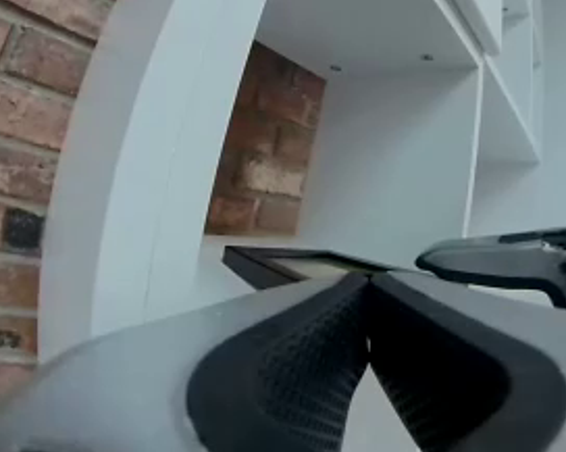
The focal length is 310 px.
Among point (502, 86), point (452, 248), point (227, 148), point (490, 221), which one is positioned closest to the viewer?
point (452, 248)

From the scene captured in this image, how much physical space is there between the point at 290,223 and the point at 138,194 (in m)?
0.454

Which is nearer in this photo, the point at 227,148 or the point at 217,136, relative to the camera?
the point at 217,136

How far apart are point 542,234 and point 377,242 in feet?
0.641

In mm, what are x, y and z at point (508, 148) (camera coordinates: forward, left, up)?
(621, -545, 160)

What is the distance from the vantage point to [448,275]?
180 mm

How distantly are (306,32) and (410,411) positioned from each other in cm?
31.7

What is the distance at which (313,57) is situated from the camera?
33.9 cm

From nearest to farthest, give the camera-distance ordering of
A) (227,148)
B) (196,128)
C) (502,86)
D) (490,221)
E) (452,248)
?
(196,128) → (452,248) → (502,86) → (227,148) → (490,221)

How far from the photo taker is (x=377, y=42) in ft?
0.854

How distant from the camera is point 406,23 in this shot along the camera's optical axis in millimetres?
212

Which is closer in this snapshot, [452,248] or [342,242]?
[452,248]

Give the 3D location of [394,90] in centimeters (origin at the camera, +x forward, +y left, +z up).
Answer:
(32.8, -12.8, 15.6)

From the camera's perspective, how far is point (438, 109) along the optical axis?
0.939ft

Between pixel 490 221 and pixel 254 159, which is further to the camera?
pixel 490 221

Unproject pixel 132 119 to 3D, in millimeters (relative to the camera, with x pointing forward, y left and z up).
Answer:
(85, 43, 27)

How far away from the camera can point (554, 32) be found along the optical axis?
0.754 metres

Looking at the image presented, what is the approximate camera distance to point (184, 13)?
0.269 ft

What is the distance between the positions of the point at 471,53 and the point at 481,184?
0.758 m

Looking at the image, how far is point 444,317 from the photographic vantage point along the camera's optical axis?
0.078 meters

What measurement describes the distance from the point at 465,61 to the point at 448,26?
0.222 feet

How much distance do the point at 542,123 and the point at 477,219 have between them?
393 millimetres

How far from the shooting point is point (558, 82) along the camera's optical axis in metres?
0.761
